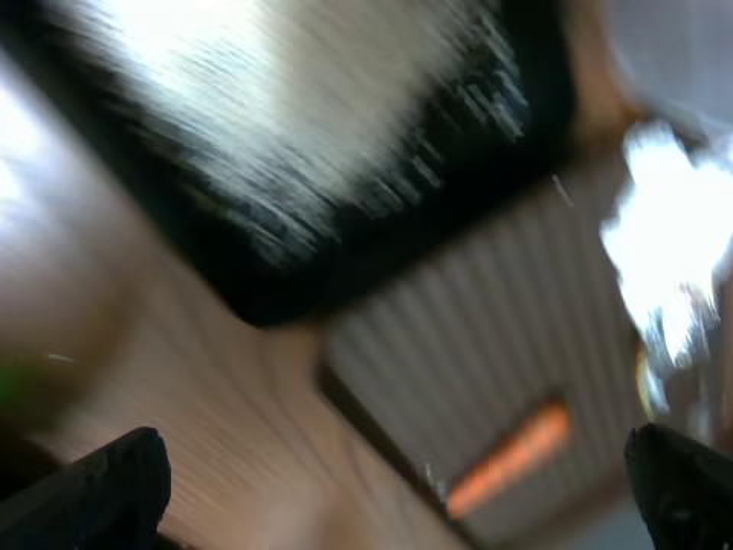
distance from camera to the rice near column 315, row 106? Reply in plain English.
In this image, the depth of the rice near column 315, row 106 is roughly 8.9 in.
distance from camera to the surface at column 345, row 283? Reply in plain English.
In this image, the depth of the surface at column 345, row 283 is roughly 11.2 in.
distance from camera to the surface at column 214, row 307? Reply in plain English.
In this image, the depth of the surface at column 214, row 307 is roughly 10.7 in.
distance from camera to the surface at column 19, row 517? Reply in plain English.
In this image, the depth of the surface at column 19, row 517 is roughly 2.6 in.
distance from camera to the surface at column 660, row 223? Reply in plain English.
In this image, the depth of the surface at column 660, row 223 is roughly 12.3 in.
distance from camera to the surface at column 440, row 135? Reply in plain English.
In this image, the depth of the surface at column 440, row 135 is roughly 9.9 in.
